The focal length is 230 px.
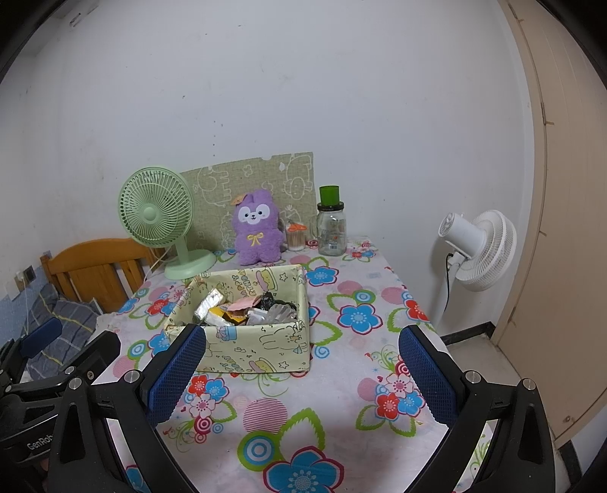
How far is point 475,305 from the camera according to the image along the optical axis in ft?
3.202

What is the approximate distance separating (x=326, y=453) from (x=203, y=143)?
0.790m

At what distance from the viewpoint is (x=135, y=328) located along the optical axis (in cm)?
41.0

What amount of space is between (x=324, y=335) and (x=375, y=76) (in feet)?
2.449

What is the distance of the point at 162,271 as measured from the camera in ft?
2.152

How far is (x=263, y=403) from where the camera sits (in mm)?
265

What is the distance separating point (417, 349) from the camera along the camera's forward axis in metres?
0.086

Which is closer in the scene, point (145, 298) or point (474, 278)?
point (145, 298)

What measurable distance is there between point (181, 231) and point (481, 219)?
0.932 meters

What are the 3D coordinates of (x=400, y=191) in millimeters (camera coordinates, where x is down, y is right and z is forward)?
(-229, 328, 708)

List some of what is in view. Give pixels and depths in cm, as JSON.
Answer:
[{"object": "white standing fan", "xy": [478, 250], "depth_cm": 59.0}, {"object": "soft toy", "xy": [258, 231], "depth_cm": 62.0}]

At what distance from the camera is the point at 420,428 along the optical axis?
0.653 feet

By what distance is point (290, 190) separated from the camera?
0.698m

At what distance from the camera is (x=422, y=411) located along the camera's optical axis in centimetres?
21.9

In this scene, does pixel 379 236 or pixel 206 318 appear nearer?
pixel 206 318

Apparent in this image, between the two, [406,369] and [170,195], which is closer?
[406,369]

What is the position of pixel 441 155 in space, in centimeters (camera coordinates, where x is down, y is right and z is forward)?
(-36.4, 48.9, 65.1)

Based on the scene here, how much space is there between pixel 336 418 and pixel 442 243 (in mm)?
798
